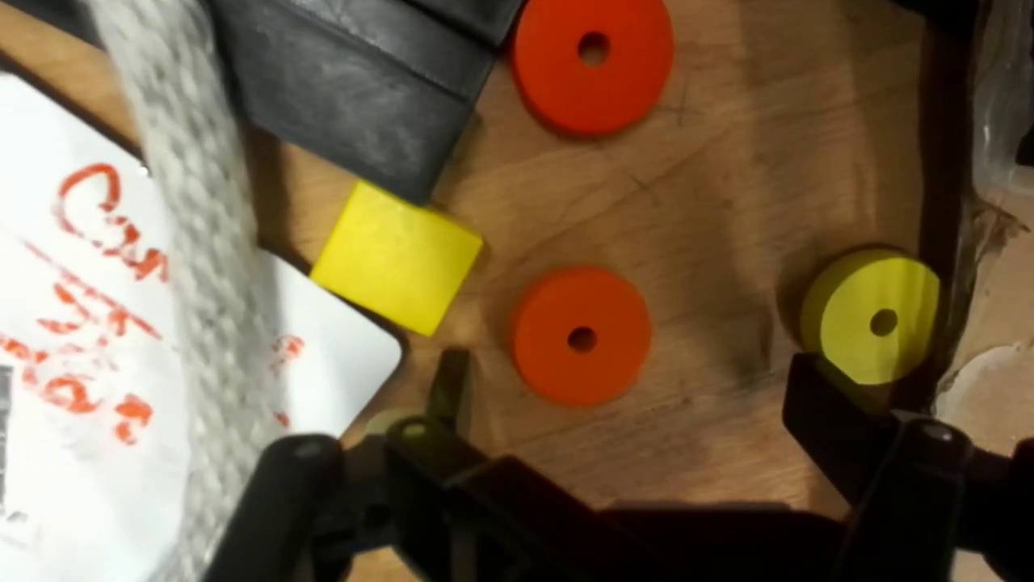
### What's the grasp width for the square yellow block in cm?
3.2 cm

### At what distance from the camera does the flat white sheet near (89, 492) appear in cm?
14.9 cm

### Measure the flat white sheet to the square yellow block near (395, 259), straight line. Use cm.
9.9 cm

